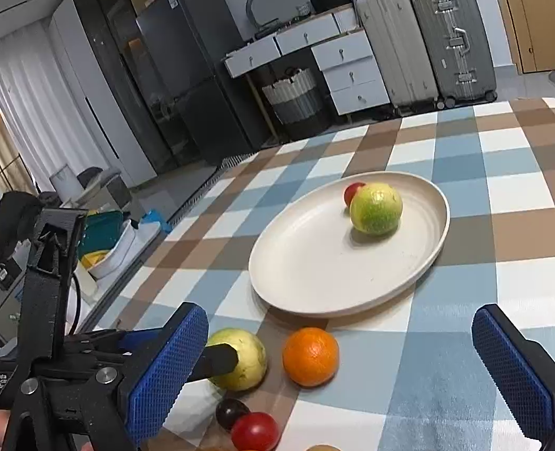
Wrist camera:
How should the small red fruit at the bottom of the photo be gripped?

Gently, so it isn't crushed.

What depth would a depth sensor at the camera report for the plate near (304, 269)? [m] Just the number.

0.31

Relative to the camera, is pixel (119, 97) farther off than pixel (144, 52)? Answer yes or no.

Yes

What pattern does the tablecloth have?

It has a checked pattern of blue, brown and white.

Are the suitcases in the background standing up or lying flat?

Standing upright.

